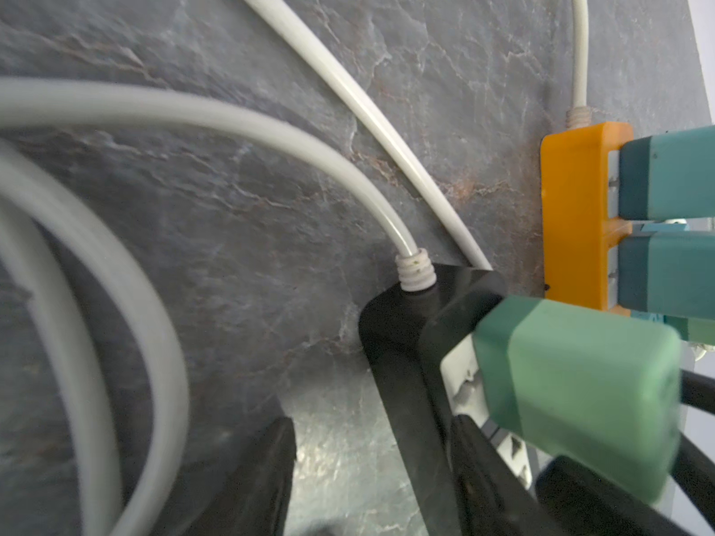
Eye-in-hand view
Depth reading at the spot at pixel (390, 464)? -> Depth: 5.0 in.
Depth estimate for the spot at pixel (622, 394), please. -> I'd estimate 2.7 in.
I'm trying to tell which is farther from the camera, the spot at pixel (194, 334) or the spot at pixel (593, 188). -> The spot at pixel (593, 188).
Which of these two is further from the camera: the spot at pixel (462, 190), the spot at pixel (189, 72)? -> The spot at pixel (462, 190), I'd say.
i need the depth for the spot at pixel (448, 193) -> 5.3 in.
